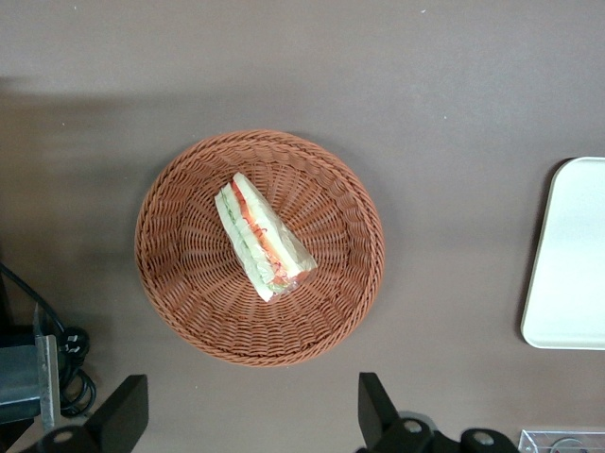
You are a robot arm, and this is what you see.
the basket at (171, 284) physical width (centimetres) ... 28.9
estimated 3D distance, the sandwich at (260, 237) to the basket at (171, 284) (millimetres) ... 161
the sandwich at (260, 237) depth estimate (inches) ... 15.0
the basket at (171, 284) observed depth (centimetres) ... 46.4
